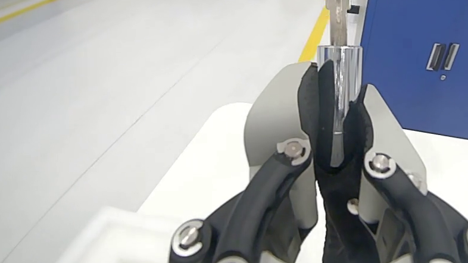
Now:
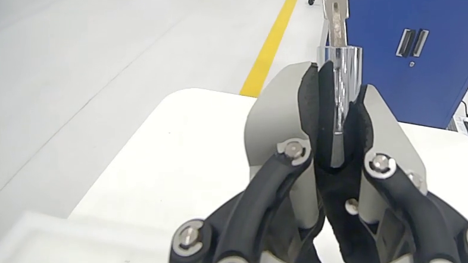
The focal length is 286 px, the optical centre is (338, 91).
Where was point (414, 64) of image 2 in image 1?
[445, 78]
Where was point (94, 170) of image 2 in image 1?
[145, 179]
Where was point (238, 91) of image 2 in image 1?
hidden
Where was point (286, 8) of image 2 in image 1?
[318, 26]
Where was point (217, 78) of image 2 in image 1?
[255, 94]
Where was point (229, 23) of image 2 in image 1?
[265, 42]
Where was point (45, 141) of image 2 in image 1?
[102, 152]
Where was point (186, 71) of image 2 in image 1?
[227, 88]
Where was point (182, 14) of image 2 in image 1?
[223, 35]
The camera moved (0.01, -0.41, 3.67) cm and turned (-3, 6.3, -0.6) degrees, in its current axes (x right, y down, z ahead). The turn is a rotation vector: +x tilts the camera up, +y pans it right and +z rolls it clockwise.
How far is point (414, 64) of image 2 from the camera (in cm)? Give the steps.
Same point in image 1: (445, 78)
Lens distortion: small
Corrected for the turn = (445, 78) rotated by (3, -6.3, 0.6) degrees = (411, 65)
Shift in x = 411 - 414 = -3 px, too small to triangulate
Depth by eye: about 111.9 cm
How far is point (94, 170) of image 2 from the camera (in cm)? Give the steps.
Same point in image 1: (145, 179)
Lens distortion: too large to triangulate
Depth by eye: about 98.5 cm
